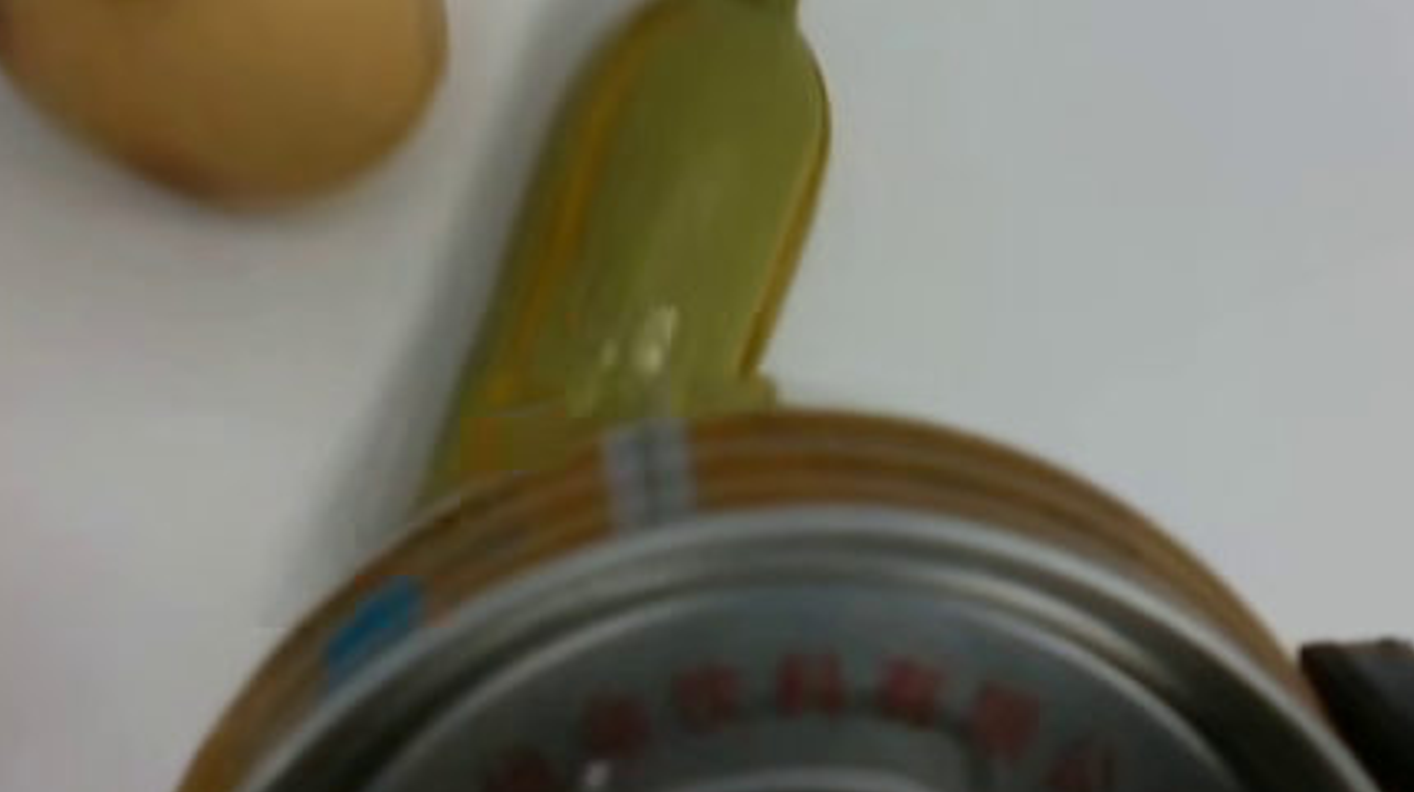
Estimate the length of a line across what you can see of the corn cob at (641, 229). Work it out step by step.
Actual span ≈ 4.6 cm
Edges: (529, 190), (789, 282)
Span in the image = √((789 - 529)² + (282 - 190)²) = 276 px
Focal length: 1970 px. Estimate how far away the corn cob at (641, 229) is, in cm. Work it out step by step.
Depth = focal length × actual span / span in the image = 1970 × 4.6 / 276 = 32.8 cm
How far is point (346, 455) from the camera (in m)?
0.338
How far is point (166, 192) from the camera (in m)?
0.340
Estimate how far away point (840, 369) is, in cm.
34.8
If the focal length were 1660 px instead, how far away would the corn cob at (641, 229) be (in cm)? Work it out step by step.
Depth = focal length × actual span / span in the image = 1660 × 4.6 / 276 = 27.7 cm
